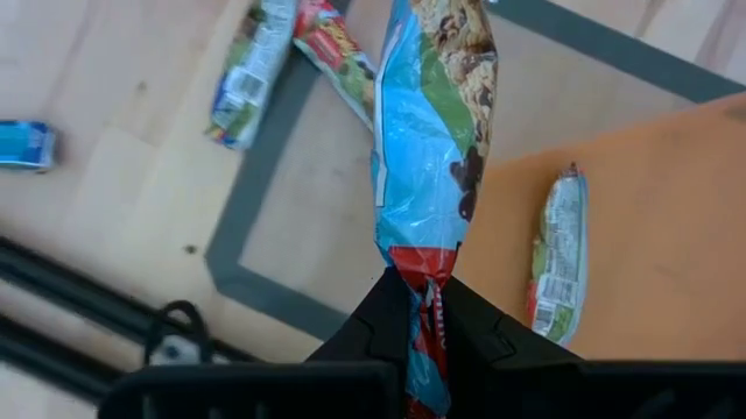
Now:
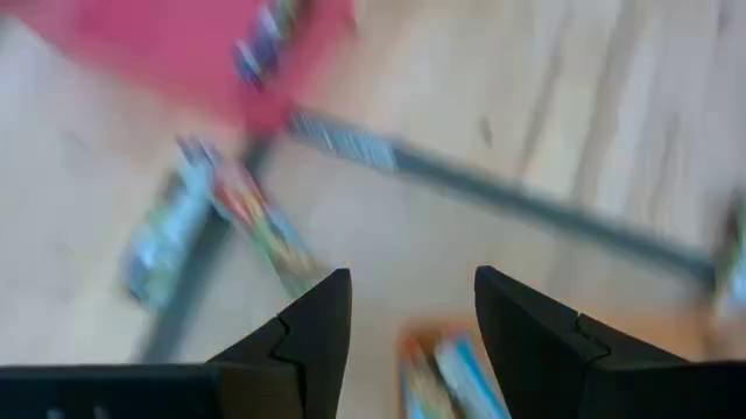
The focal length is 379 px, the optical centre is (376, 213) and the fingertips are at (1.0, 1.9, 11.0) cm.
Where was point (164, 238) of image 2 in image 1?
[248, 73]
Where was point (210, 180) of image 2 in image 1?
[293, 14]
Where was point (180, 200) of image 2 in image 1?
[262, 34]
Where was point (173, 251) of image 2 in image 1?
[256, 89]
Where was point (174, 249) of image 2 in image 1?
[257, 87]
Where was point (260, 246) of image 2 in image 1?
[346, 77]
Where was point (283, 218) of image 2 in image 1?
[365, 53]
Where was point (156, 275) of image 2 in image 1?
[242, 112]
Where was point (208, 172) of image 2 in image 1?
[292, 6]
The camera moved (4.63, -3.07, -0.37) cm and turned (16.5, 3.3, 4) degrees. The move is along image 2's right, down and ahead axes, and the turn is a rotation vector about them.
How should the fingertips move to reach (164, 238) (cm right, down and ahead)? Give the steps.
Match in image 1: (248, 73)
Lens distortion: small
Without the rotation = (248, 73) rotated by (-16.5, -3.3, -4) degrees = (226, 196)
Parallax in x = 226 - 164 = 62 px
Pixels from centre = 226 - 376 = -150 px
Depth = (focal length · move right - pixels from centre · move ahead) / parallax = (379 · 4.63 - (-150) · (-0.37)) / 62 = (1754.77 - 55.5) / 62 = 1699.27 / 62 = 27.4 cm
Right of the camera = (x - centre x) · depth / focal length = (164 - 376) · 27.4 / 379 = -15.3 cm
Down from the camera = (y - centre y) · depth / focal length = (238 - 213) · 27.4 / 379 = 1.8 cm
Offset = (right, down, depth) - fingertips = (-15.3, 1.8, 27.4) - (1.0, 1.9, 11.0) = (-16.3, -0.1, 16.4) cm
Between the fingers? no
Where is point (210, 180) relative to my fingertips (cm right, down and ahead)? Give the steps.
Match in image 1: (293, 14)
Lens distortion: small
Without the rotation = (293, 14) rotated by (-16.5, -3.3, -4) degrees = (270, 142)
Parallax in x = 270 - 210 = 60 px
Pixels from centre = 270 - 376 = -106 px
Depth = (focal length · move right - pixels from centre · move ahead) / parallax = (379 · 4.63 - (-106) · (-0.37)) / 60 = (1754.77 - 39.22) / 60 = 1715.55 / 60 = 28.6 cm
Right of the camera = (x - centre x) · depth / focal length = (210 - 376) · 28.6 / 379 = -12.5 cm
Down from the camera = (y - centre y) · depth / focal length = (180 - 213) · 28.6 / 379 = -2.5 cm
Offset = (right, down, depth) - fingertips = (-12.5, -2.5, 28.6) - (1.0, 1.9, 11.0) = (-13.5, -4.4, 17.6) cm
Between the fingers? no
